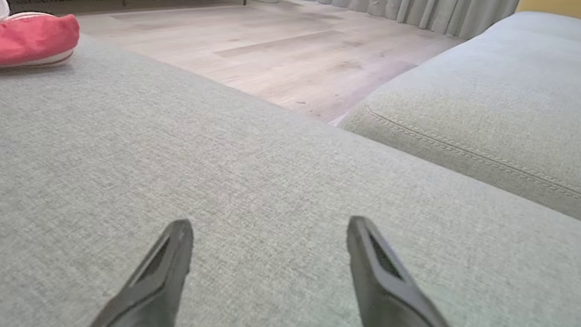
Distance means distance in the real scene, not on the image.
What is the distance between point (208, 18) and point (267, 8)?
31.30 inches

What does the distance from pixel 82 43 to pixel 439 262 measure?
0.34 meters

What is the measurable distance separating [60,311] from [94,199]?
55 millimetres

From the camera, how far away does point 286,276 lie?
0.420 ft

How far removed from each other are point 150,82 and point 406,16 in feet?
11.70

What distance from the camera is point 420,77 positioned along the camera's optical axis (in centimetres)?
53.7

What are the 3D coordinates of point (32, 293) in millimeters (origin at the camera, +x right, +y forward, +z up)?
(-76, 104, -38)

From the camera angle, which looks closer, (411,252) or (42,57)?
(411,252)

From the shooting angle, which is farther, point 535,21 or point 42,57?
point 535,21

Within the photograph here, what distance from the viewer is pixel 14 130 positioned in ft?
0.60

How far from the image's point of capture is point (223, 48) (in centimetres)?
187.2

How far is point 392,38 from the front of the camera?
2.76 metres

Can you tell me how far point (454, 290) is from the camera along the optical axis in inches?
5.43

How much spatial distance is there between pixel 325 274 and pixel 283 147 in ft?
0.34

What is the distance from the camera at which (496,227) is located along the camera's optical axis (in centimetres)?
18.8

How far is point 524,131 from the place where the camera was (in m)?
0.42

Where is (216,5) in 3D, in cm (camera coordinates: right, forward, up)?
(-53.6, 280.4, 112.6)

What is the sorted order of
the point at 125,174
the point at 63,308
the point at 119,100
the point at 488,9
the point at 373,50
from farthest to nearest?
the point at 488,9
the point at 373,50
the point at 119,100
the point at 125,174
the point at 63,308

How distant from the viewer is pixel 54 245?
12.2 cm

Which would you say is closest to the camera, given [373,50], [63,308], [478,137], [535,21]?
[63,308]

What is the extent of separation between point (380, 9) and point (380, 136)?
3441 mm

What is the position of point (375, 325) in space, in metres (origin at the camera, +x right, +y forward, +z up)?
(0.018, 0.081, -0.035)

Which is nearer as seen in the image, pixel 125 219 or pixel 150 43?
pixel 125 219
